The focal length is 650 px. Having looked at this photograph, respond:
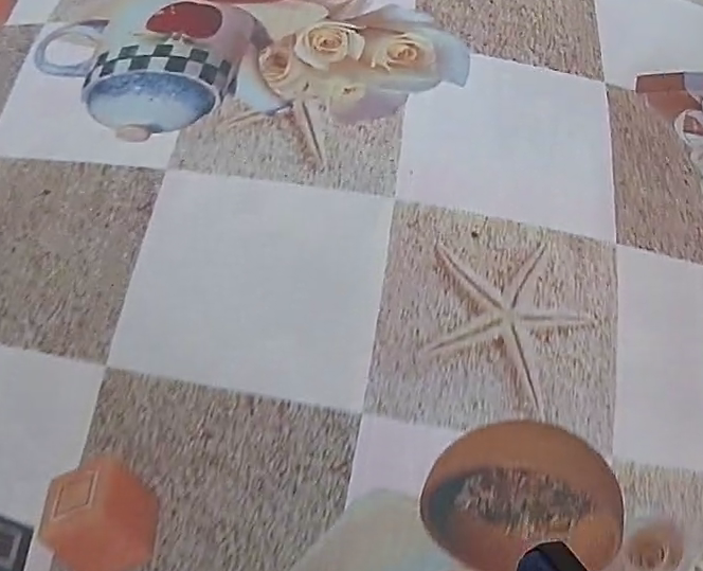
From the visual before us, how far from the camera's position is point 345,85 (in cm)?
19.6

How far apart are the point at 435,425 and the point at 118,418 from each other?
78mm

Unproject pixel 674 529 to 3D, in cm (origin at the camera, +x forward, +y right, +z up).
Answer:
(14.5, 8.6, -5.9)

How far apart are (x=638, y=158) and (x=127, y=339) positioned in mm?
162

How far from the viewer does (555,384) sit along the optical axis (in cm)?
16.0

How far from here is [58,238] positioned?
0.564ft

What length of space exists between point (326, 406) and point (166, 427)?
39mm

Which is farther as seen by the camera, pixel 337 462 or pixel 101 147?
pixel 101 147

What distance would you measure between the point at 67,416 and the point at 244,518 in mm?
53

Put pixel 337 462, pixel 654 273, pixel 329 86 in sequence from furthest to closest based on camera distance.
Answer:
pixel 329 86, pixel 654 273, pixel 337 462

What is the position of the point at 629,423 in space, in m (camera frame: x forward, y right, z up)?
(0.157, 0.074, -0.034)

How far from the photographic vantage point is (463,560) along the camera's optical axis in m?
0.141

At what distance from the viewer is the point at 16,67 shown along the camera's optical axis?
0.656 feet

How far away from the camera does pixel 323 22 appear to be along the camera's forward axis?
0.680 feet

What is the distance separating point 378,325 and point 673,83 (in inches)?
5.62

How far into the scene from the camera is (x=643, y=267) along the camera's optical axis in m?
0.176

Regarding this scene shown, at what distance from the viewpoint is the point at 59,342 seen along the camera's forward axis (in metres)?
0.159

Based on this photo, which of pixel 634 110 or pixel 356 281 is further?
pixel 634 110

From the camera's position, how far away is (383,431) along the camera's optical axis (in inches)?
6.04

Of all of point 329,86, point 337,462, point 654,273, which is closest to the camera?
point 337,462

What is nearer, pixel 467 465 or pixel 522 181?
pixel 467 465

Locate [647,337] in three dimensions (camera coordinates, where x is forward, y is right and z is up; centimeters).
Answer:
(16.7, 8.3, -1.2)
